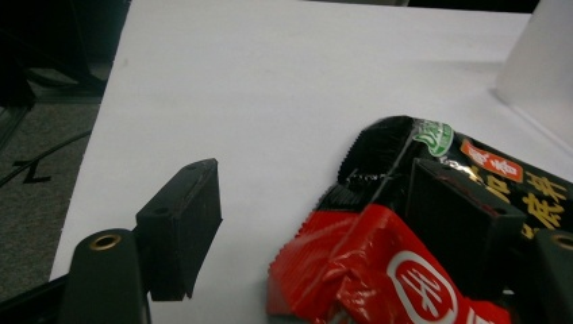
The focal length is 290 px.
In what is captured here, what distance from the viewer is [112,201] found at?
0.142 m

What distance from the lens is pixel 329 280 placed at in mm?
92

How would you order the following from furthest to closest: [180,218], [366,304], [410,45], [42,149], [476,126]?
[42,149], [410,45], [476,126], [366,304], [180,218]

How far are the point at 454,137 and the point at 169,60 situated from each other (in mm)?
217

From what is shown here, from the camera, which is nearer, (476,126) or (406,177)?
(406,177)

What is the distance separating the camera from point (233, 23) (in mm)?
304

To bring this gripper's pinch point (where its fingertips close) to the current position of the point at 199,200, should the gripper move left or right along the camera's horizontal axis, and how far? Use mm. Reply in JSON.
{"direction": "left", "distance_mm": 34}

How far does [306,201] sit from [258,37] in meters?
0.201

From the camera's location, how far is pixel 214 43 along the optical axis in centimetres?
26.8

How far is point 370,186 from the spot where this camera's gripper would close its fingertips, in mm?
39

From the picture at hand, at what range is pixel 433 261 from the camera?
10.2 centimetres

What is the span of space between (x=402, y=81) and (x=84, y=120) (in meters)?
1.167

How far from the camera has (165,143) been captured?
17.4cm

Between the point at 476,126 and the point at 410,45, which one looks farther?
the point at 410,45

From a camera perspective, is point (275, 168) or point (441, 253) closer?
point (441, 253)

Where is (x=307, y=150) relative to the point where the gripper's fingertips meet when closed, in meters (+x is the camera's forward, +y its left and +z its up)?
(0.071, -0.003, 0.015)

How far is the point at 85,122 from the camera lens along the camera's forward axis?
3.485 feet

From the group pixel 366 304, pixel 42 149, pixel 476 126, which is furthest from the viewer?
pixel 42 149

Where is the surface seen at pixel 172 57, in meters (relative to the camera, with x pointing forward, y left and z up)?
(0.243, 0.095, 0.087)

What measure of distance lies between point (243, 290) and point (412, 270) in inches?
2.61

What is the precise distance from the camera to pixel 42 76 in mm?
1109

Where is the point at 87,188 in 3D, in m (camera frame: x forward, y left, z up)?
(0.146, 0.100, -0.013)

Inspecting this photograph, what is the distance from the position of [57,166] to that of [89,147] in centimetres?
96.5

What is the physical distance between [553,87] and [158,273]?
0.945ft

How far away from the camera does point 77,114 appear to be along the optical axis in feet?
3.563

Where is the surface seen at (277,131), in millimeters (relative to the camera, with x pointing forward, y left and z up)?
(193, 6, 20)

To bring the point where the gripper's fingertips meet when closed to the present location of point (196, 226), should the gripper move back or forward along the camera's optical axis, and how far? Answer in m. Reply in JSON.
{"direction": "back", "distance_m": 0.035}
